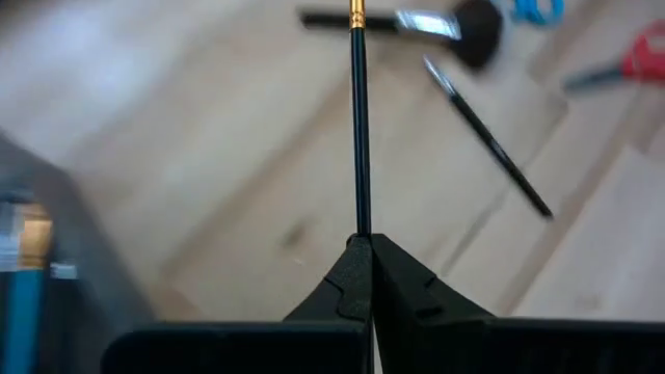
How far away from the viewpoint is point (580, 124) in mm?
234

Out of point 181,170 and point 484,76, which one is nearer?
point 181,170

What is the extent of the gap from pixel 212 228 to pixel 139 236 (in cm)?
4.3

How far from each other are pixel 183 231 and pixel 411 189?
0.472 feet

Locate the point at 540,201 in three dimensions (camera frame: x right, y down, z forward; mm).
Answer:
(132, 7, 214)

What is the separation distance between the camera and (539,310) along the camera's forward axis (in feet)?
0.64

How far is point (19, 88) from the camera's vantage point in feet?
0.73

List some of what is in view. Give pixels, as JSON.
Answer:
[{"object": "thin black paintbrush", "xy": [358, 124]}]

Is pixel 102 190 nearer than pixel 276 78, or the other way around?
pixel 102 190

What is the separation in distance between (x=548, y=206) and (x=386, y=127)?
0.382 ft

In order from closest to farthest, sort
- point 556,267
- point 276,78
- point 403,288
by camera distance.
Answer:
1. point 403,288
2. point 556,267
3. point 276,78

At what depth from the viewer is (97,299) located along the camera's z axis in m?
0.19

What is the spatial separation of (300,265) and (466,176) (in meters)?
0.12

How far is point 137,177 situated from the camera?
8.33 inches

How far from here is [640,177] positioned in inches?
8.80

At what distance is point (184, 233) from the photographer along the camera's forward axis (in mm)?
203

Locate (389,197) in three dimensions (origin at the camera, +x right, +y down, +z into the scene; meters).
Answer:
(0.034, 0.005, 0.212)

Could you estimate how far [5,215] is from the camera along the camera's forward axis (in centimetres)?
20.2
